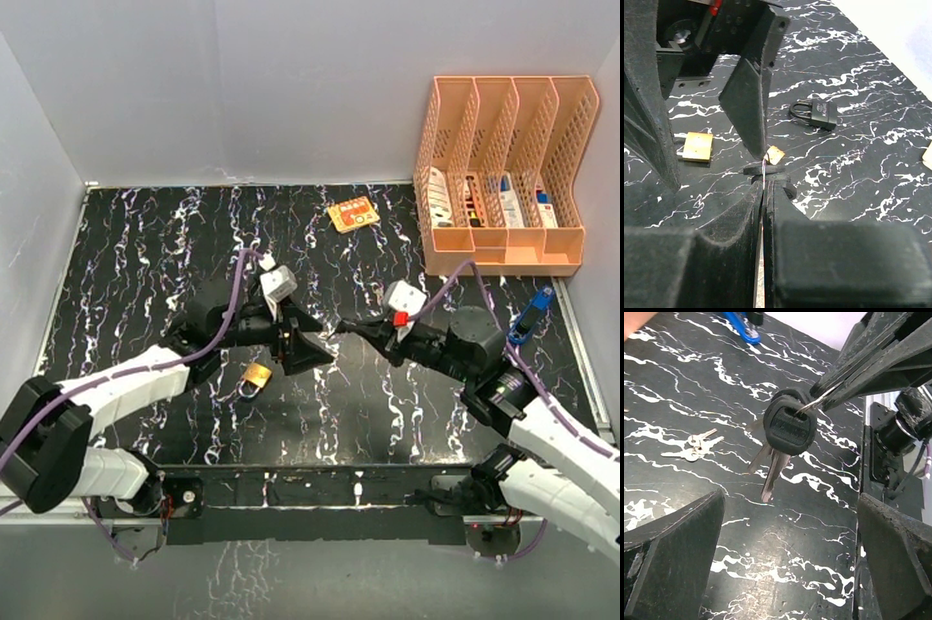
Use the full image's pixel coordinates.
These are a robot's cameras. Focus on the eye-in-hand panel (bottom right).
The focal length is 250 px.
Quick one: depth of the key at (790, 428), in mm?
Approx. 127 millimetres.
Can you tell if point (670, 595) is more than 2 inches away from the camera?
Yes.
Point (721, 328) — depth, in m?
Approx. 0.482 metres.
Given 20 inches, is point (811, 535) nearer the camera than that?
Yes.
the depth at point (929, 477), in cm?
Approx. 47.2 centimetres.
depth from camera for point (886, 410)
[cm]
Approx. 52.1 centimetres.
